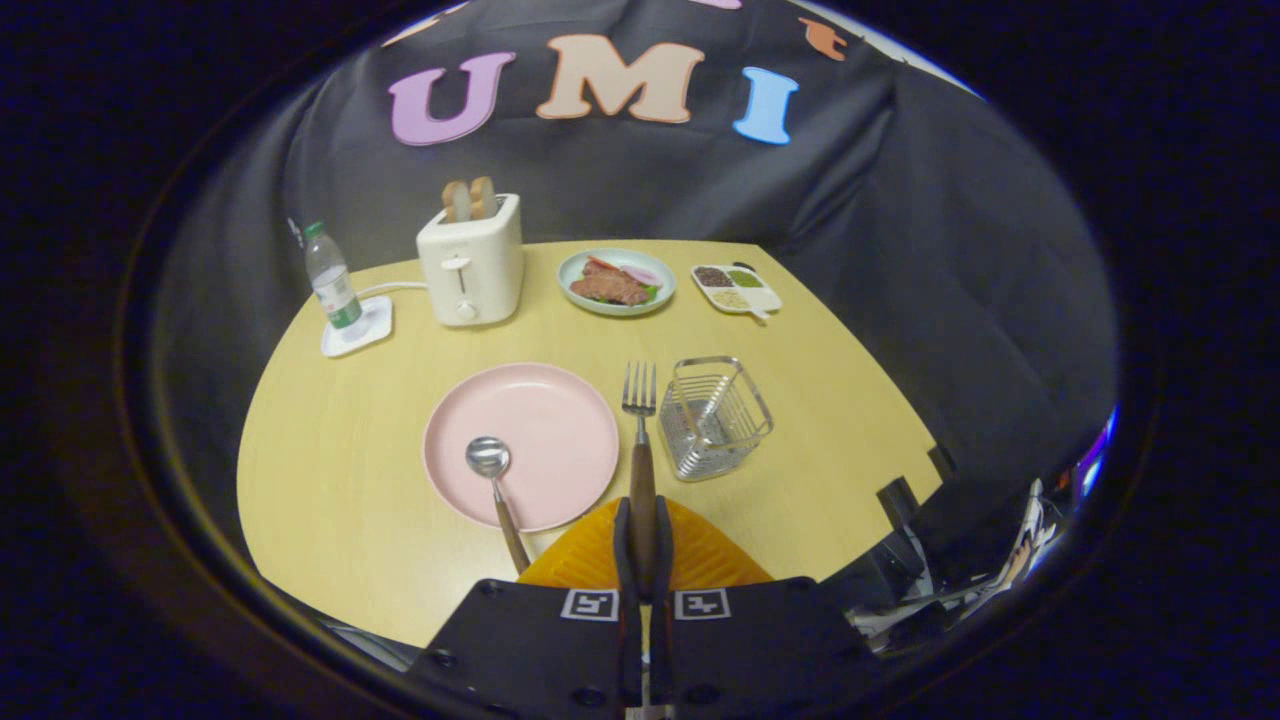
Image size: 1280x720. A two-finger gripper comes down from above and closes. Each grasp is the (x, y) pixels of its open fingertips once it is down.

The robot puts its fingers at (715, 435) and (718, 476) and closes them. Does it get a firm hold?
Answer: Yes

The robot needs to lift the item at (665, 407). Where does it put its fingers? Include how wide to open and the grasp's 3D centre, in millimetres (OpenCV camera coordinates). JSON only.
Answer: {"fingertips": [[661, 398], [747, 397]], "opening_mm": 89, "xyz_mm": [56, 26, 307]}

